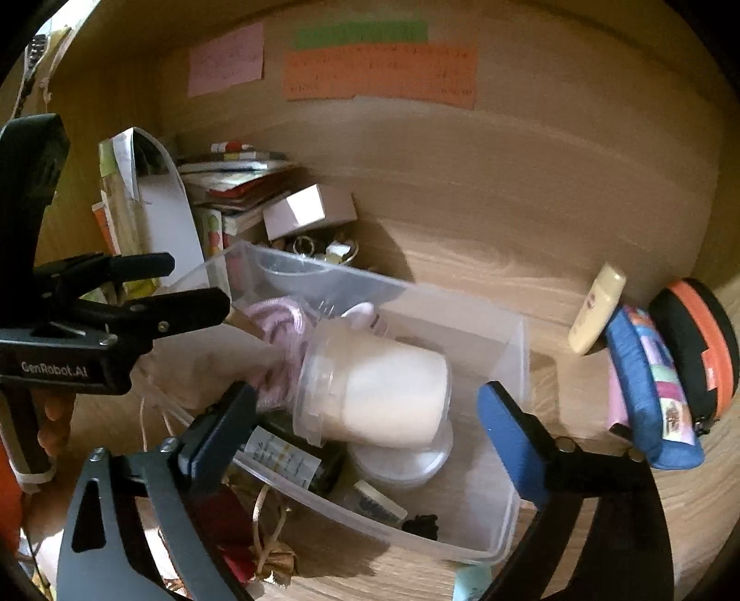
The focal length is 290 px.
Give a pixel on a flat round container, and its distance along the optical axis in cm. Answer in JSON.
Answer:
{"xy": [402, 457], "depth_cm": 14.2}

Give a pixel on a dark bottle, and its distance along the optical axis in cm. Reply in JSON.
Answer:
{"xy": [295, 462], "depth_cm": 12.6}

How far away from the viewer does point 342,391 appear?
11.6 cm

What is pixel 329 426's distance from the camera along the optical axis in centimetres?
11.6

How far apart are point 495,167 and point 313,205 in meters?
0.176

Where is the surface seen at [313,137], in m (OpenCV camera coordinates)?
(-0.062, -0.181, 0.277)

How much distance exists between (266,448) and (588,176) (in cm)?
34.0

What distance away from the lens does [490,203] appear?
0.256m

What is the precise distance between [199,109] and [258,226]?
0.776ft

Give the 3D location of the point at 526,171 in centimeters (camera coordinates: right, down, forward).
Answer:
(15.0, -12.4, 22.5)

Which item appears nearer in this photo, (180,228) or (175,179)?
(175,179)

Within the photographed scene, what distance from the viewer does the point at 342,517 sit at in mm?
82

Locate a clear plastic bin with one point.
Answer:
(513,351)

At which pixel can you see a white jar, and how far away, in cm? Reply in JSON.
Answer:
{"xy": [383, 393], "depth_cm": 11.8}

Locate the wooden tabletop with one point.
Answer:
(577, 545)

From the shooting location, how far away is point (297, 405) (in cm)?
11.5

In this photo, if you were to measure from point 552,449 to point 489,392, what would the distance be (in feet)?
0.126

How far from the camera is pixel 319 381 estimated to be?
0.378 ft

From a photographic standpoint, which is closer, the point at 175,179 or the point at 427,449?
the point at 427,449

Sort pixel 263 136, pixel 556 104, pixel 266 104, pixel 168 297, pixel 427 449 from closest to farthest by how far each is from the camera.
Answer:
pixel 168 297
pixel 427 449
pixel 556 104
pixel 266 104
pixel 263 136

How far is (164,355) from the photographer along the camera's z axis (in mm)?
126

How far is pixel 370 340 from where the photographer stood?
13.4 cm
